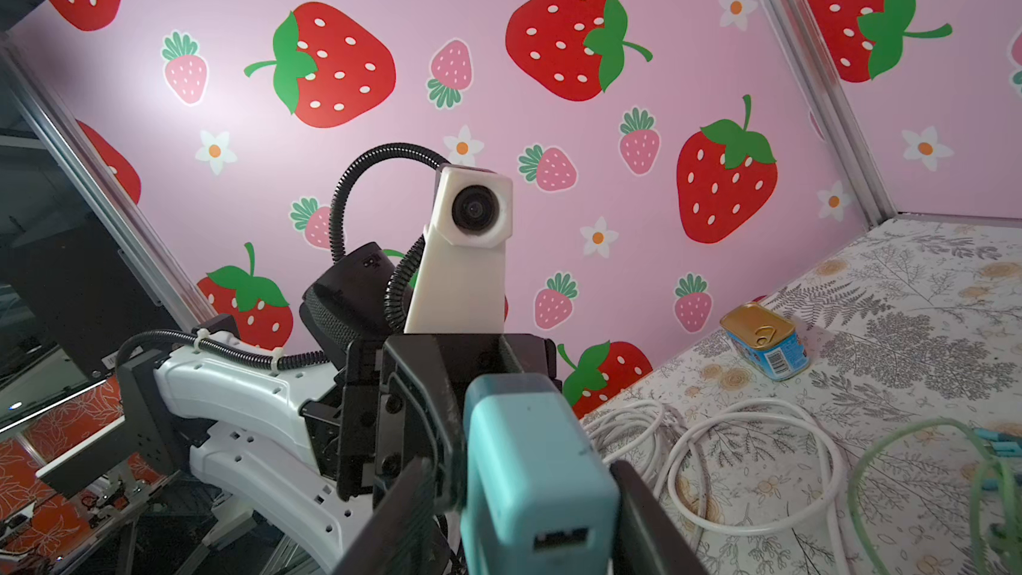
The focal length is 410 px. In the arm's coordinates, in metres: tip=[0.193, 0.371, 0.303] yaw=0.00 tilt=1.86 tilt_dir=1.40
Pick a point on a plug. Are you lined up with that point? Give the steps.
Plug: pixel (536, 477)
Where the gripper would land if lowered straight down: (515, 485)
Offset right in the image: about 0.009 m
Offset up in the image: about -0.013 m
Image right, in the arm's axes = (cos(yaw), sin(yaw)) = (cos(0.00), sin(0.00)) = (1.000, 0.000)
Image up, in the arm's axes = (-sin(yaw), cos(yaw)) = (0.000, 1.000)
Move = offset right * image right + offset up * image up = 0.009 * (1.000, 0.000) + (-0.013) * (0.000, 1.000) = (0.009, -0.013) m
New position = tip + move = (0.193, 0.371) + (0.009, -0.013) = (0.202, 0.358) m
Distance to move = sqrt(0.009^2 + (-0.013)^2) = 0.016 m
Lined up (within 0.02 m)? 0.016 < 0.02, so yes
